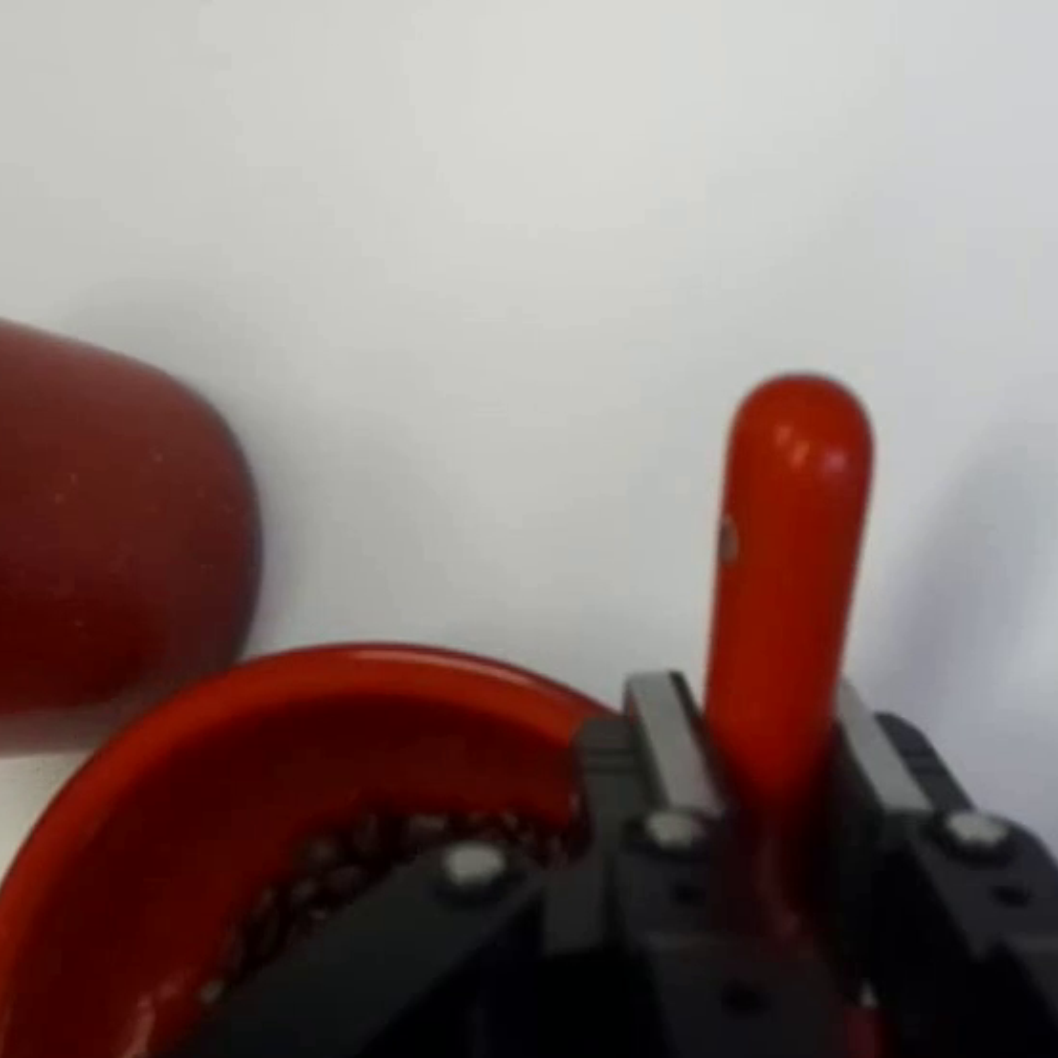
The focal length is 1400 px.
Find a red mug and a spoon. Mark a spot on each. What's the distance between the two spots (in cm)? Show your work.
Red mug: at (64, 525), depth: about 22.8 cm
Spoon: at (791, 553), depth: about 13.9 cm
Difference across the image: about 9.8 cm
Depth difference = 22.8 - 13.9 = 8.9 cm
Straight-line distance = sqrt(difference across the image^2 + depth difference^2) = sqrt(9.8^2 + 8.9^2) = 13.2 cm
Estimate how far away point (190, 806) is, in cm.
22.3
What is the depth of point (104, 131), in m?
0.300
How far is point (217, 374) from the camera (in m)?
0.284
